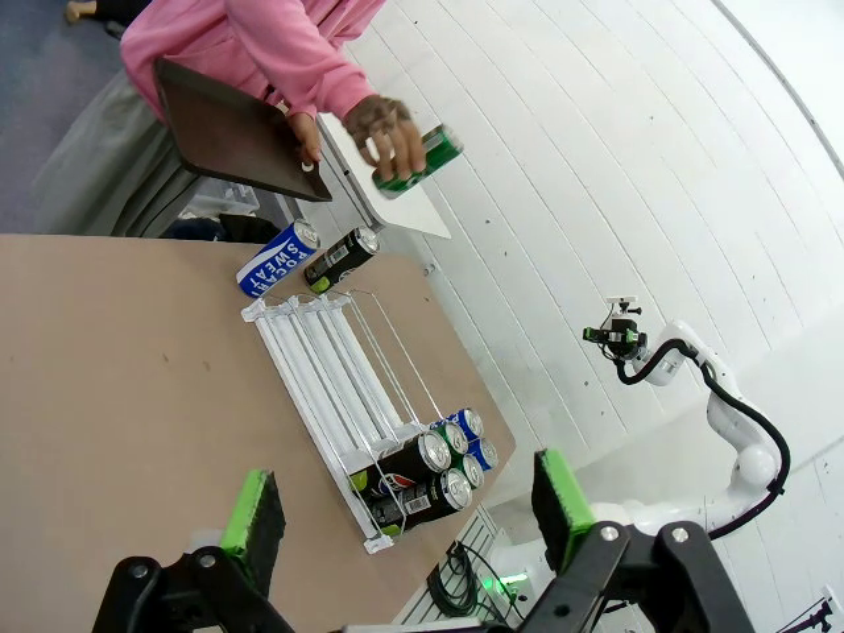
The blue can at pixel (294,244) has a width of 5 cm.
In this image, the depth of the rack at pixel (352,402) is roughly 73 cm.
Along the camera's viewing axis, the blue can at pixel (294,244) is 62 cm out.
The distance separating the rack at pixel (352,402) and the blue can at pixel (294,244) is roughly 26 cm.
